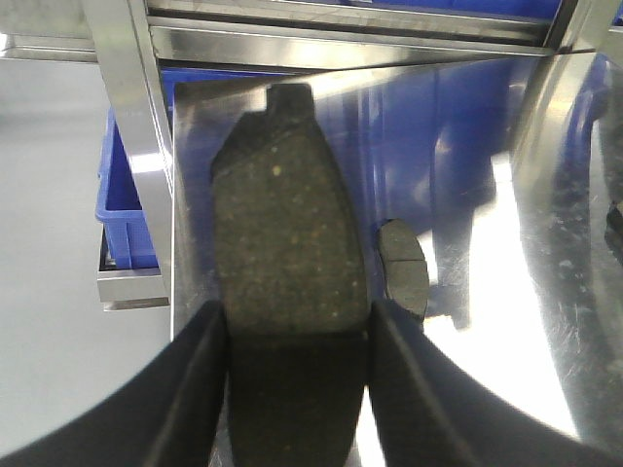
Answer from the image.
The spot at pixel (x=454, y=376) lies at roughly 8 centimeters from the camera.
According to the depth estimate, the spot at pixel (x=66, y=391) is 116 centimeters from the camera.
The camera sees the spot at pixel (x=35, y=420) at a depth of 111 centimeters.
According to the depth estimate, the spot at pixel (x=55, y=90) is 212 centimeters from the camera.
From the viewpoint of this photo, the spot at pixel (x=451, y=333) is 36 centimeters away.
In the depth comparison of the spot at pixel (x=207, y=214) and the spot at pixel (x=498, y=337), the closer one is the spot at pixel (x=498, y=337).
